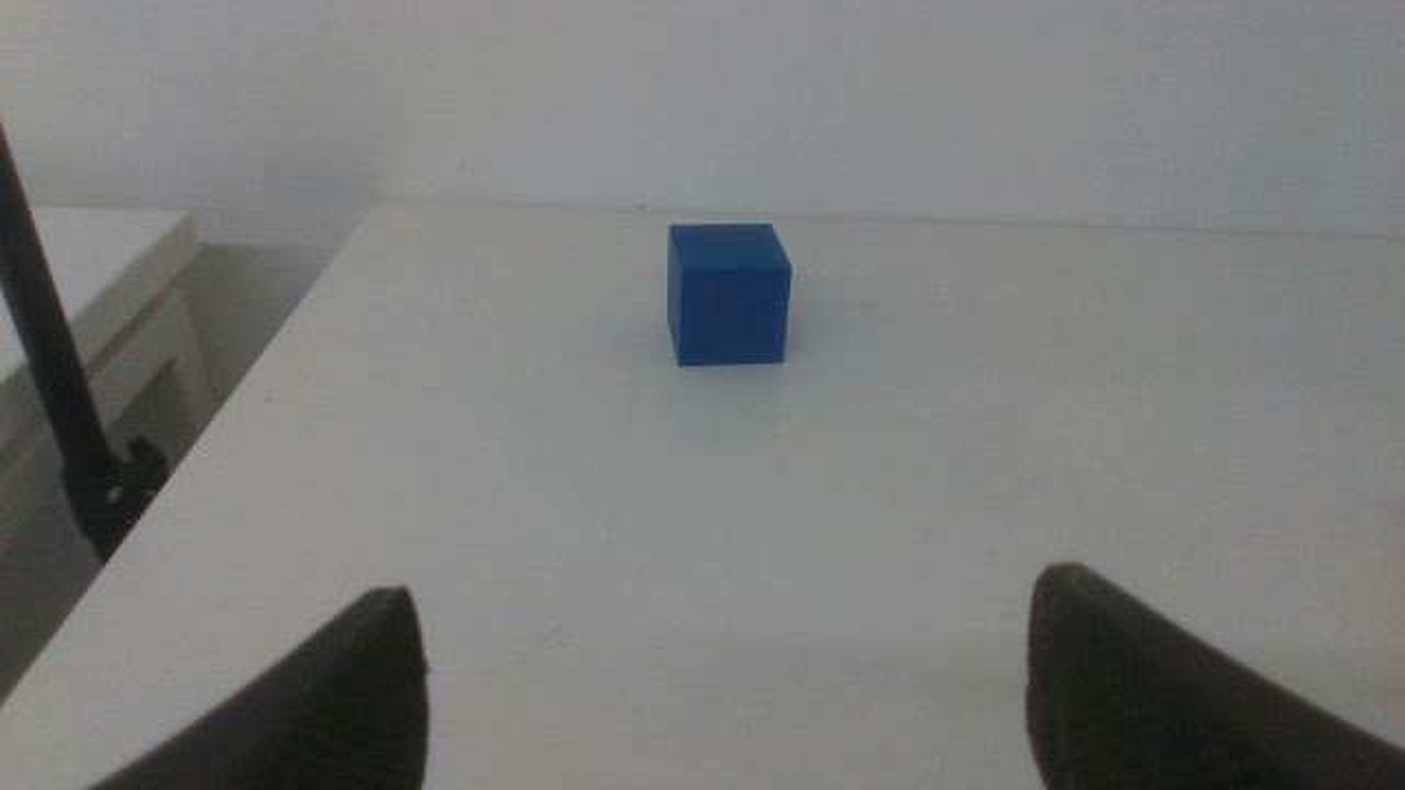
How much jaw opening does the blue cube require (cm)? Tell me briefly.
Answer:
5.6 centimeters
